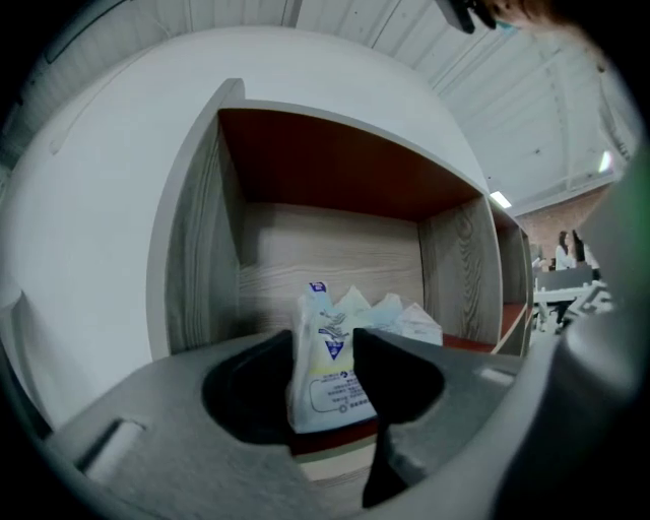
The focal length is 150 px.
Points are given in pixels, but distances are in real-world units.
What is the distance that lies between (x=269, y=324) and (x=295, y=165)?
0.174 m

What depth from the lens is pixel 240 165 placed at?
0.374ft

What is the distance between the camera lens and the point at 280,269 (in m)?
0.185

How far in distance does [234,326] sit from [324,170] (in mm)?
181

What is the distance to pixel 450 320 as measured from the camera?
19.4cm

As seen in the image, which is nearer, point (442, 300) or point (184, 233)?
point (184, 233)

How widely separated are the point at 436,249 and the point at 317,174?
22.6 centimetres

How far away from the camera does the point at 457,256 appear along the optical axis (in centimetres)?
19.1

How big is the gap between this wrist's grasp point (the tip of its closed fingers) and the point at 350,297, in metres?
0.095

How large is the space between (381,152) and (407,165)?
0.032 m

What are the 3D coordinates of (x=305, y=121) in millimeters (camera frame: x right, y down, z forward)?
(-14, -90, 80)

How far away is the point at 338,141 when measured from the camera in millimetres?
98

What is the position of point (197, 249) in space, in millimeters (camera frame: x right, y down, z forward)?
(-73, -5, 72)

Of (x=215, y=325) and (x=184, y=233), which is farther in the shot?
(x=215, y=325)

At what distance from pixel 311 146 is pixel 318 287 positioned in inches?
6.07

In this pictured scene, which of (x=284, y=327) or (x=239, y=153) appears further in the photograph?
(x=284, y=327)

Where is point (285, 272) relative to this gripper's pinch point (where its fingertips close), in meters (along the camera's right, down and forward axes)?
(-0.058, -0.036, 0.076)

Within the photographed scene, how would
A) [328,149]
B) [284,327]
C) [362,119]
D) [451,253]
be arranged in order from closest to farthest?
[328,149]
[284,327]
[451,253]
[362,119]

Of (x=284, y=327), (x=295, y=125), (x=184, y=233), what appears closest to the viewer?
(x=184, y=233)

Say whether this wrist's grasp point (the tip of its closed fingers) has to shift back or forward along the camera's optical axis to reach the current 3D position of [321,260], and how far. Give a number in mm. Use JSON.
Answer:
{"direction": "forward", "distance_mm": 92}

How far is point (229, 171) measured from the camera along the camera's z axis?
0.340 ft

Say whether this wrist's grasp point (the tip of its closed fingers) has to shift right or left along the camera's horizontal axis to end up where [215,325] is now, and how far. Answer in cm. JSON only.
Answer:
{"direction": "left", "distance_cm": 8.9}

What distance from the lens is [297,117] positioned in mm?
76

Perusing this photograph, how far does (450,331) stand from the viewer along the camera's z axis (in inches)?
7.50

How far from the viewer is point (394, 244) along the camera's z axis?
0.243 metres

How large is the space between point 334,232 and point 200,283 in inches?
6.73

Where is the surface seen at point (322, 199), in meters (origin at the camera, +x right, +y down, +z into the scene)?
(-0.004, -0.076, 0.189)
